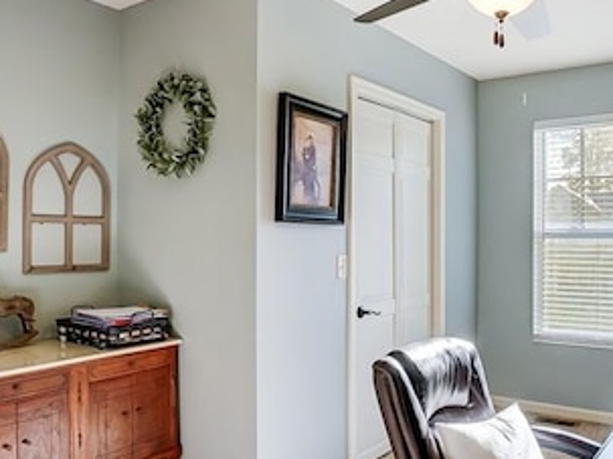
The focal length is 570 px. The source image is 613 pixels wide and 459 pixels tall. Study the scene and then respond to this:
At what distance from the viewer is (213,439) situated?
275cm

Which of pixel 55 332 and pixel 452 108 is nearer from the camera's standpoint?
pixel 55 332

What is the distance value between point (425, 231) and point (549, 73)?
4.88 ft

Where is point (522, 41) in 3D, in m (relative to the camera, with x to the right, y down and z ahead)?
(1.34, -1.16, 3.35)

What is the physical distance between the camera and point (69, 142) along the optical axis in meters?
3.13

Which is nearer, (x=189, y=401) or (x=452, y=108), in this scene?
(x=189, y=401)

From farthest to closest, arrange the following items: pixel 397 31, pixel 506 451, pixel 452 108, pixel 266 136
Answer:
pixel 452 108 > pixel 397 31 > pixel 266 136 > pixel 506 451

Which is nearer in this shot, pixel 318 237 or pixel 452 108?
pixel 318 237

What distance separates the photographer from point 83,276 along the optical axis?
3162 millimetres

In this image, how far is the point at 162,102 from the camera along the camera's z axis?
298cm

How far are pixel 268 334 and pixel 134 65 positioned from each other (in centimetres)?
160

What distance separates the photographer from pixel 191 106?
281 centimetres

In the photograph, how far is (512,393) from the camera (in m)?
4.03

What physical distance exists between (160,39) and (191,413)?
6.05ft

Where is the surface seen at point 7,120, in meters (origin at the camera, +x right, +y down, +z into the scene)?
(-1.33, -0.50, 2.93)

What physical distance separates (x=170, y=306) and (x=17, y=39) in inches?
56.0

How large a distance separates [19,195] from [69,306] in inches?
22.9

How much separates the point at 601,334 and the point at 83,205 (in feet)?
10.8

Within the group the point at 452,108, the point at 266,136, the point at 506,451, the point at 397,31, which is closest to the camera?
the point at 506,451

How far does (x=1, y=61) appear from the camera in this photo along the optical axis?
2.91 m

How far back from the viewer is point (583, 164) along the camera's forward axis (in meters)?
3.75

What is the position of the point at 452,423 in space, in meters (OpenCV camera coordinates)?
(0.43, 0.56, 1.60)

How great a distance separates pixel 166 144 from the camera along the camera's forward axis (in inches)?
116
